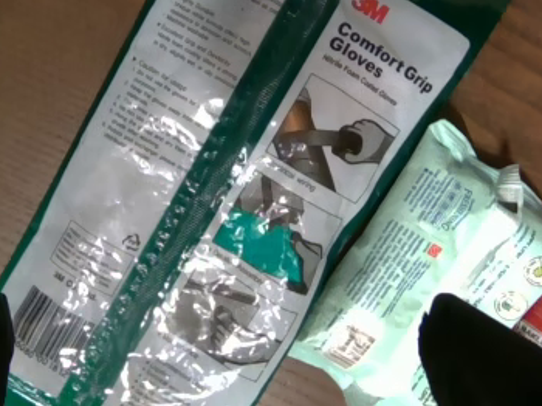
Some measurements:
In the direction the gripper is pointing, how far off is the green glove package at column 327, row 2? Answer in centimeters.
=> 14 cm
Operator here: in the gripper camera, should I jog up or down to aim at the green glove package at column 327, row 2?
=> up
How far do the fingertips need to slide left or right to match up with the green glove package at column 327, row 2? Answer in centimeters.
=> right 5 cm
